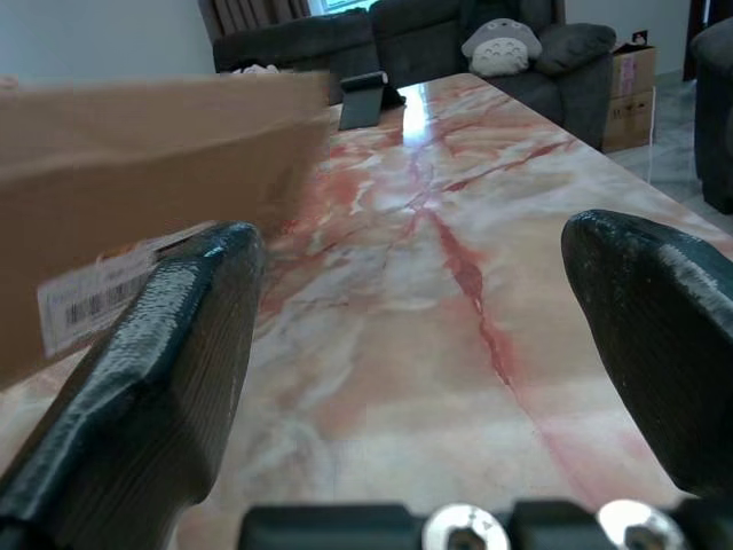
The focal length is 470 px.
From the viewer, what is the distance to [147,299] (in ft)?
0.207

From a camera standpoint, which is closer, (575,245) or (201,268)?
(201,268)

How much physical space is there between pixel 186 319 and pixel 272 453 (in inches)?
6.02

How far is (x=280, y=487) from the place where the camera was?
7.09 inches

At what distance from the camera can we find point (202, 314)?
0.063m

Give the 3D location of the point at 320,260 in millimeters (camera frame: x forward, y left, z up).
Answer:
(338, 29, 6)

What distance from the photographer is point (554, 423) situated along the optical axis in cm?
17.3

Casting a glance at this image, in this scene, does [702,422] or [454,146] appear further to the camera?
[454,146]

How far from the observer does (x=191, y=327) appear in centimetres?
6.1

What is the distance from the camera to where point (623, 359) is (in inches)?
3.18

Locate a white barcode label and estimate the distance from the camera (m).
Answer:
(99, 300), 0.190 m

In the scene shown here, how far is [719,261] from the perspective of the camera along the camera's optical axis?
0.214 feet

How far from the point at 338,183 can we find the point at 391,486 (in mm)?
359

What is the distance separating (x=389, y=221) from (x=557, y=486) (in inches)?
9.63

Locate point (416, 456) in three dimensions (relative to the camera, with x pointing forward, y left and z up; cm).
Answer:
(17.6, -2.2, -7.2)

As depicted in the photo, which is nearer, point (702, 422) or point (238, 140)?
point (702, 422)

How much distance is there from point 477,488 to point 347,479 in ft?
0.158

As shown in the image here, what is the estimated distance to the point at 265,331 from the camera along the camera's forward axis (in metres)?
0.276
